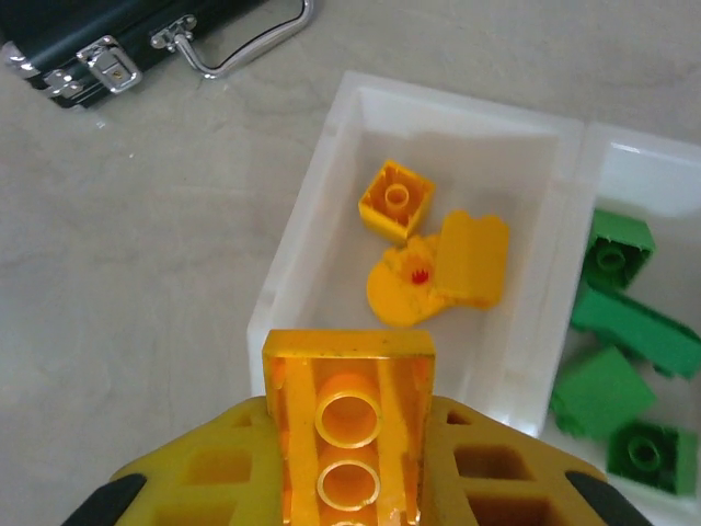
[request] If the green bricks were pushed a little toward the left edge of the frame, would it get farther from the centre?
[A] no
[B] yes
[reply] [A] no
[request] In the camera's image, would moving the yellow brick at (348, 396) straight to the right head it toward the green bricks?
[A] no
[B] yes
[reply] [B] yes
